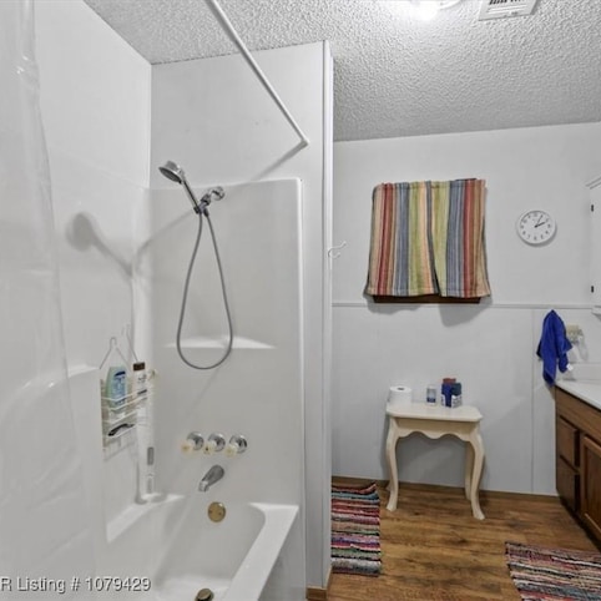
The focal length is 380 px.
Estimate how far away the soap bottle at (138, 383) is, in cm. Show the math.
Opposite edges: (139, 361), (139, 400)
Real size ~ 17.9 cm
Size in the image = 400 - 361 = 39 px
Distance = focal length * real size / size in the image = 380 * 17.9 / 39 = 174.4 cm
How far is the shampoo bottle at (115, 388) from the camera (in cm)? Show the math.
Opposite edges: (114, 366), (114, 406)
Real size ~ 16.3 cm
Size in the image = 406 - 366 = 40 px
Distance = focal length * real size / size in the image = 380 * 16.3 / 40 = 154.8 cm
